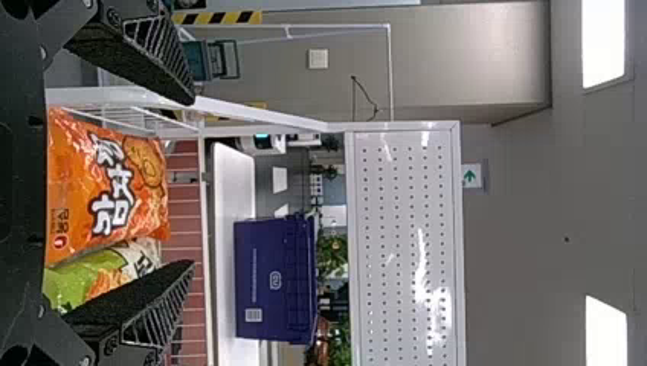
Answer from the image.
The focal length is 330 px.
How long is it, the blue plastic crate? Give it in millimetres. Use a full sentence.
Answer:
Based on the photo, the length of the blue plastic crate is estimated at 503 millimeters.
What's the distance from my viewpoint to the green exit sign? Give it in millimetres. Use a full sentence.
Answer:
The distance from the camera to the green exit sign is 3139 millimeters.
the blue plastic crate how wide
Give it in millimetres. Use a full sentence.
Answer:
The real width of the blue plastic crate is roughly 340 millimeters.
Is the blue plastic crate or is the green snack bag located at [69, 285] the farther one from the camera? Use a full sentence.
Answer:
Between the blue plastic crate and the green snack bag located at [69, 285], the one lying at greater depth is the blue plastic crate.
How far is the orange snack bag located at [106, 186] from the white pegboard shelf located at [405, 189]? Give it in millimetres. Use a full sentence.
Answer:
The orange snack bag located at [106, 186] and the white pegboard shelf located at [405, 189] are 432 millimeters apart.
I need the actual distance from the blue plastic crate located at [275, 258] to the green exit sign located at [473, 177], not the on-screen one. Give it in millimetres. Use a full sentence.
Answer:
distance from the blue plastic crate located at [275, 258] to the green exit sign located at [473, 177] is roughly 2417 millimeters
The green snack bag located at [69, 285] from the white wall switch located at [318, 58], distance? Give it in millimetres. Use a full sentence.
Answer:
distance from the green snack bag located at [69, 285] to the white wall switch located at [318, 58] is roughly 2098 millimeters
